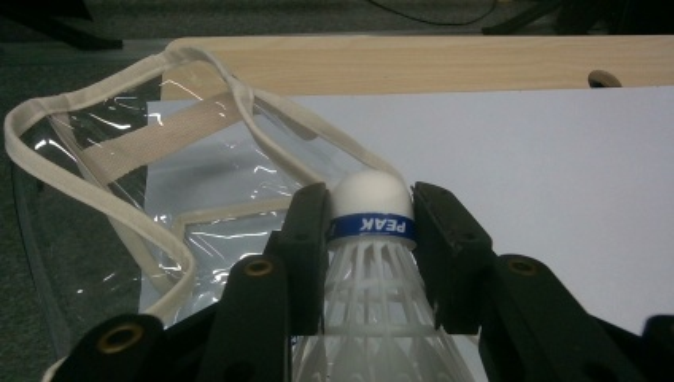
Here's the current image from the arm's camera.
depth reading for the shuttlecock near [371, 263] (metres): 0.086
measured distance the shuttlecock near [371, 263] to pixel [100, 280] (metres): 0.934
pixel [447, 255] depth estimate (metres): 0.076
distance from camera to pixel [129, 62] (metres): 1.069
